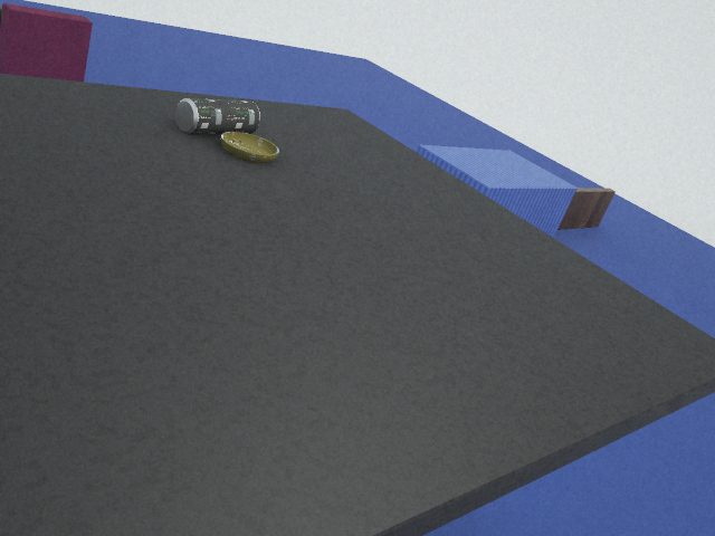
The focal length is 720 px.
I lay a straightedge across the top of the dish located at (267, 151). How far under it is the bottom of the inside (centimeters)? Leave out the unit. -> 1.4
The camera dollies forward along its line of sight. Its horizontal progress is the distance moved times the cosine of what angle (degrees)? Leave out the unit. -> 25
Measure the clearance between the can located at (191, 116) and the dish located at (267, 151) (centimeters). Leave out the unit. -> 1.2
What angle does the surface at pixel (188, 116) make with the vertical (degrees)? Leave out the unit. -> 0
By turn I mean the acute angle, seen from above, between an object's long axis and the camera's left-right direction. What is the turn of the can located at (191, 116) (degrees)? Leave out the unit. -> 49
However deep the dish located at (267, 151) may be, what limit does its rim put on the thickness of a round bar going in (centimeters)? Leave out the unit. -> 8.3
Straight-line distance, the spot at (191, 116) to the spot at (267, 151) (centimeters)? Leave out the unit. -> 12.7
